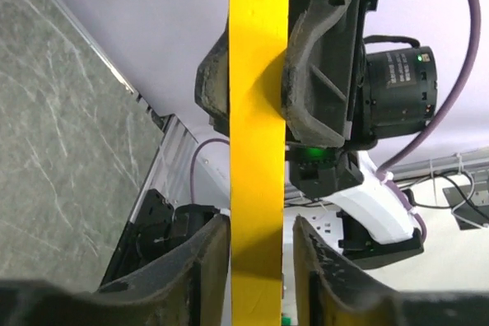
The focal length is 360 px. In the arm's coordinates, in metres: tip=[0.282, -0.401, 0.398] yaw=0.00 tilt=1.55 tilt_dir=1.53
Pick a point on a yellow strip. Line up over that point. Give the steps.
Yellow strip: pixel (258, 4)
Spot straight below the gripper: left of the image
Offset right in the image: about -0.063 m, after correcting for the viewing angle (in raw pixels, the point is right of the landing spot)
Offset up in the image: about 0.041 m
Image right, in the arm's axes = (cos(yaw), sin(yaw)) = (cos(0.00), sin(0.00)) = (1.000, 0.000)
Image up, in the arm's axes = (-sin(yaw), cos(yaw)) = (0.000, 1.000)
Move = offset right * image right + offset up * image up = -0.063 * (1.000, 0.000) + 0.041 * (0.000, 1.000) = (-0.063, 0.041) m
Target = tip + move = (0.282, -0.401) + (-0.063, 0.041) = (0.219, -0.360) m
Length of the move = sqrt((-0.063)^2 + 0.041^2) = 0.075 m
Lined up before moving (within 0.02 m)? 0.075 >= 0.02, so no
